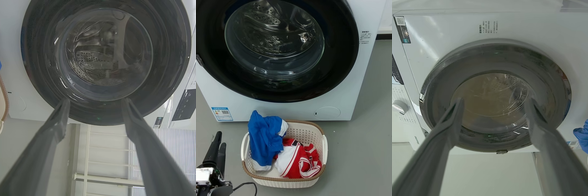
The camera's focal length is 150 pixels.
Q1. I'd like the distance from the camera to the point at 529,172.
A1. 1433 mm

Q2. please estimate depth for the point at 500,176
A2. 1417 mm

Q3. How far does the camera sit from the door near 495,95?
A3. 573 mm

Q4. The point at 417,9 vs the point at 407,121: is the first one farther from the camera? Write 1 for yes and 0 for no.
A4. 0

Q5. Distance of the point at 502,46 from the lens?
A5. 364 mm

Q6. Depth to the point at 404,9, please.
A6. 425 mm

